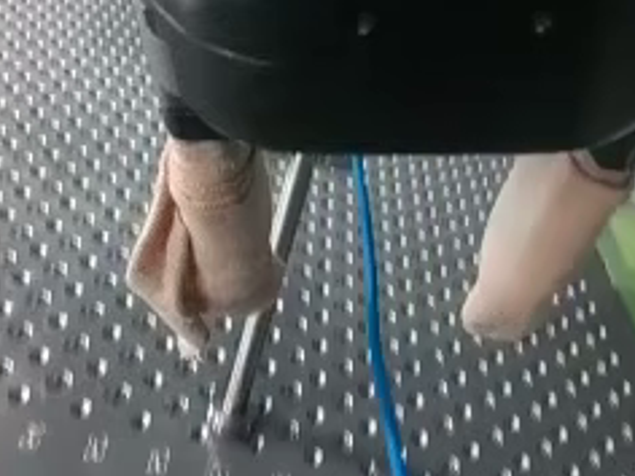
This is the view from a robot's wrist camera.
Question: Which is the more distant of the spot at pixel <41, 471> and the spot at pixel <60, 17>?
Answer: the spot at pixel <60, 17>

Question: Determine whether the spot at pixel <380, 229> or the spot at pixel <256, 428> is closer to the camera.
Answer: the spot at pixel <256, 428>

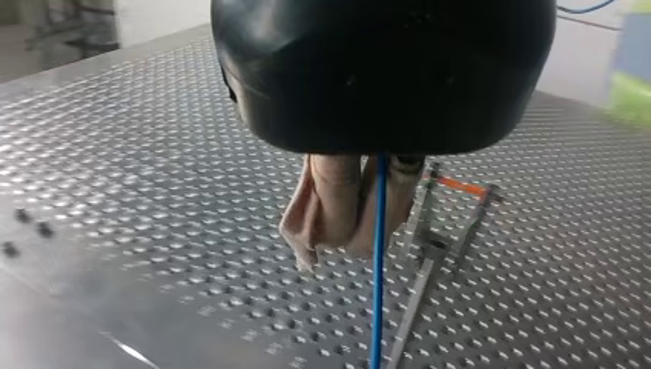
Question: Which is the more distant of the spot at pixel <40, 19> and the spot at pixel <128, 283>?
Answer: the spot at pixel <40, 19>

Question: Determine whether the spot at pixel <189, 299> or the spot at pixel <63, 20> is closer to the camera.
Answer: the spot at pixel <189, 299>

